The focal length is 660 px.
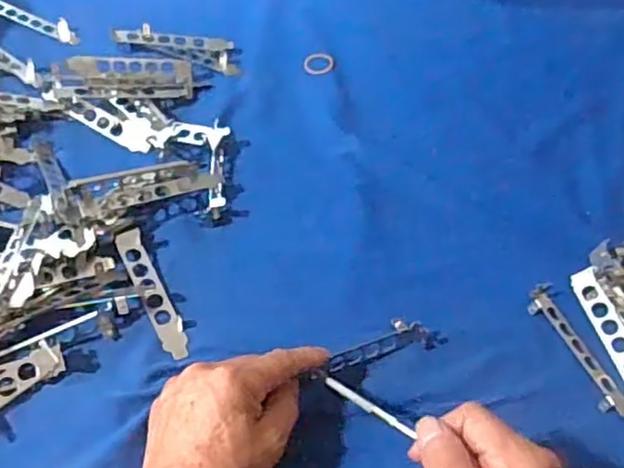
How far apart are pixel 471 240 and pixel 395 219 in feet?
0.218

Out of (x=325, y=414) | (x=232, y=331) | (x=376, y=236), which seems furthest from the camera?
(x=376, y=236)

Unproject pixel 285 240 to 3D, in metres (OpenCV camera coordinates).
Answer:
(-0.022, 0.005, 0.548)

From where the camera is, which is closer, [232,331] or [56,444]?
[56,444]

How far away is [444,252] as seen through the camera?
1.816 feet

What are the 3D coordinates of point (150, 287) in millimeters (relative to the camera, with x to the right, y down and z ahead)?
(-124, 41, 505)

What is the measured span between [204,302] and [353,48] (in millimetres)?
363

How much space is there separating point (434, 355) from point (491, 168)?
20.7 cm

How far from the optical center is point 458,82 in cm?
71.1

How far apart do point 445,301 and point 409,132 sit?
7.56 inches

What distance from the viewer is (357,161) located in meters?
0.619

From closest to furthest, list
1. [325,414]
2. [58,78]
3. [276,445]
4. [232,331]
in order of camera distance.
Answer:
[276,445], [325,414], [232,331], [58,78]

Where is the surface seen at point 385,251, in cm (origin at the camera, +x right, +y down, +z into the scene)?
(6.1, 1.4, 55.2)

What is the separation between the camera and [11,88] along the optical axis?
64.5 cm

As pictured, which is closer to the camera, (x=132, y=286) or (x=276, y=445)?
(x=276, y=445)

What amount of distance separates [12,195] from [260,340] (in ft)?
0.813

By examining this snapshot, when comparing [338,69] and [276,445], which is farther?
[338,69]

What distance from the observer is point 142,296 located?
1.639 feet

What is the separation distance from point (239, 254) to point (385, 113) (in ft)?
0.756

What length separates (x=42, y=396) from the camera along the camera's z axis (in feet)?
1.452

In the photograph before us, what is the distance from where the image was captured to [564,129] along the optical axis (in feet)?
2.111

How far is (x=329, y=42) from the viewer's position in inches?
28.91

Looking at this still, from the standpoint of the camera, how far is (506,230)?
0.571 m
